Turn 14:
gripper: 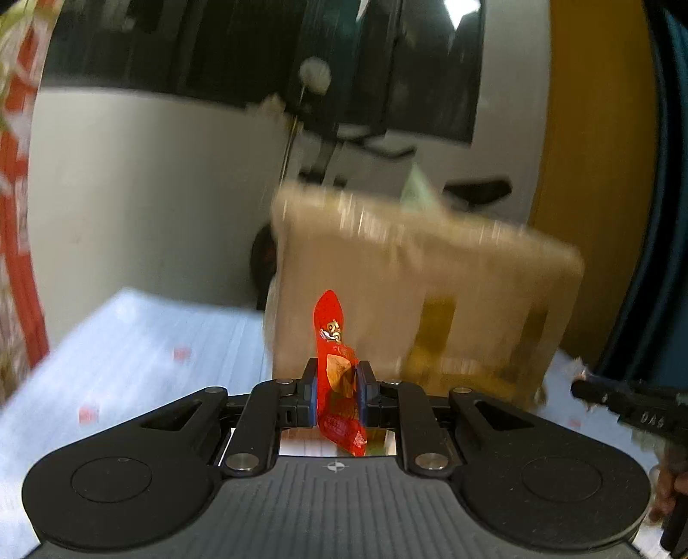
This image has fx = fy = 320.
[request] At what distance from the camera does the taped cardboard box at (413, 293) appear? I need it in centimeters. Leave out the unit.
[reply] 22.7
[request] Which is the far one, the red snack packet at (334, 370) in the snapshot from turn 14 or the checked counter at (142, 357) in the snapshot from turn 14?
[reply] checked counter
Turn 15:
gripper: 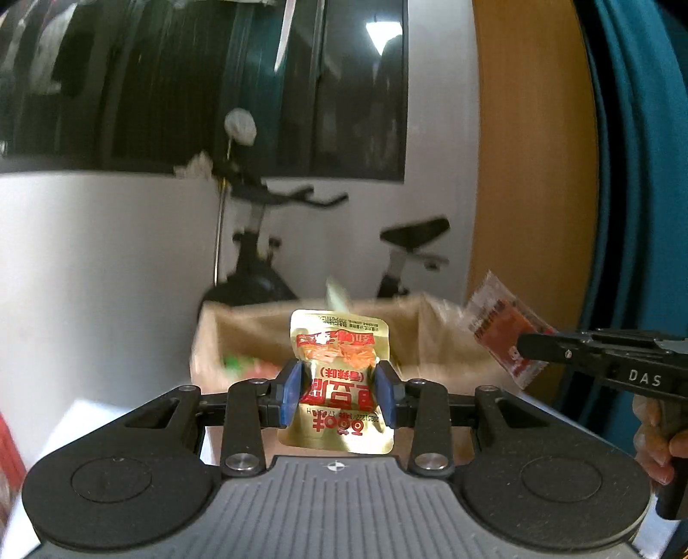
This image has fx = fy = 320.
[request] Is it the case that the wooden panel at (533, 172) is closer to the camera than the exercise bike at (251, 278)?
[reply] Yes.
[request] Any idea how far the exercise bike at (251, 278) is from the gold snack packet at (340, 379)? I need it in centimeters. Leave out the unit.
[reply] 117.2
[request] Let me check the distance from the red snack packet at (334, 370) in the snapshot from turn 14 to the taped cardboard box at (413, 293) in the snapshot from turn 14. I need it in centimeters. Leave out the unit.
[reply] 11.2
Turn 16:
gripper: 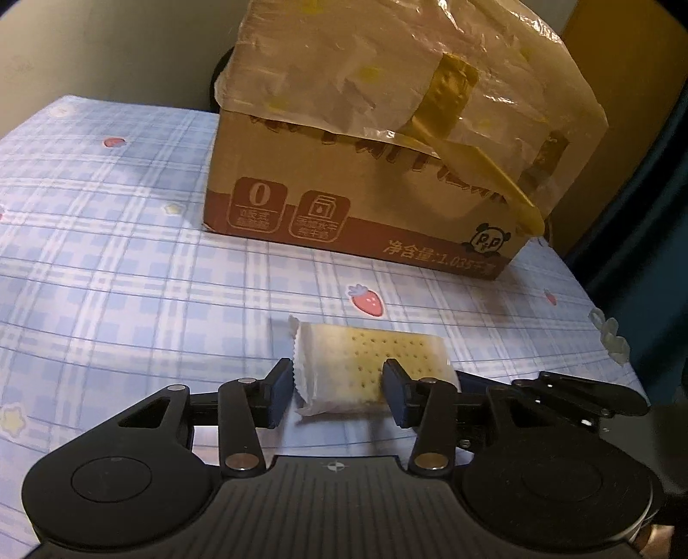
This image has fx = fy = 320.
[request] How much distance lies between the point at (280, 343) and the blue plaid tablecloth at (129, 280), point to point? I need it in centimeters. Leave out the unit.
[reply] 10.2
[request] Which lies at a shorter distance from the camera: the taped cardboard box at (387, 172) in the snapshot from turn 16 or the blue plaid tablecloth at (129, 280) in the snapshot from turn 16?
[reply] blue plaid tablecloth
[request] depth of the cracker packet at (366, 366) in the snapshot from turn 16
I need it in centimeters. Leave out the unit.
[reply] 16.4
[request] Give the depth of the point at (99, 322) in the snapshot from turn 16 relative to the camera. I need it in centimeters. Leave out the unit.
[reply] 14.1
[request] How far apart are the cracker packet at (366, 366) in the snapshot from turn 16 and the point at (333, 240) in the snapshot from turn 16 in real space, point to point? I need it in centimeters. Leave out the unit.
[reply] 11.2
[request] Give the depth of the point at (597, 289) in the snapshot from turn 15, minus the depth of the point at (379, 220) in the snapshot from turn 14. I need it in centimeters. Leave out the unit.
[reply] 36.5
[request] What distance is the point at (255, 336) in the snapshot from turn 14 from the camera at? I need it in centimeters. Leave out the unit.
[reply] 47.1
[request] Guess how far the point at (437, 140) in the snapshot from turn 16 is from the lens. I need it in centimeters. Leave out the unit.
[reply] 18.6
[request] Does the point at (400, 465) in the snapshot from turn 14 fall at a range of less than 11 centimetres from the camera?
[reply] Yes.
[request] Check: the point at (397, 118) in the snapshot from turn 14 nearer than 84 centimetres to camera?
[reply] No.
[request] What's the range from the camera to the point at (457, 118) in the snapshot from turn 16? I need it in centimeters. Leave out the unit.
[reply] 17.6
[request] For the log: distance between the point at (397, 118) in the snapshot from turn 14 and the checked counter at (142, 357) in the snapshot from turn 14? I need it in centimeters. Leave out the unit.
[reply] 145.8
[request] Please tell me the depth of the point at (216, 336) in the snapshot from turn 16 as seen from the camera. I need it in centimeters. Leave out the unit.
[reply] 16.9
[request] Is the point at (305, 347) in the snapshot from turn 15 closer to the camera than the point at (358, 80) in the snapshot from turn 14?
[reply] Yes.
